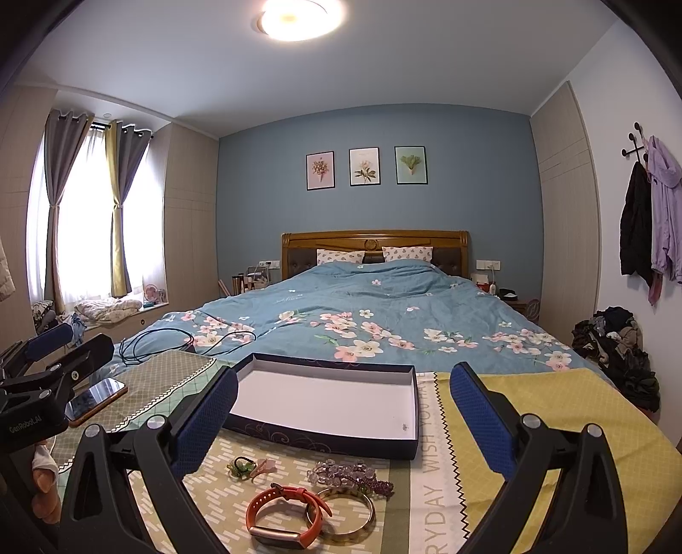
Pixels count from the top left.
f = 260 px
### Please tell me the depth of the point at (373, 141) as seen from the camera. (Unit: feet) Format: JSON
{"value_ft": 7.5}

### Estimate the camera's range to the point at (471, 277). (Unit: feet) Format: JSON
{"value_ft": 7.5}

### Any idea how far the point at (373, 141) is from the point at (297, 381)? (Unit: feet) Format: JSON
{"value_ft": 8.3}

### distance camera the point at (297, 381)
(Unit: feet) Format: JSON
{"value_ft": 1.4}

### Can you tell if the point at (325, 380) is closer to the camera than the point at (423, 258)? Format: JSON
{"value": true}

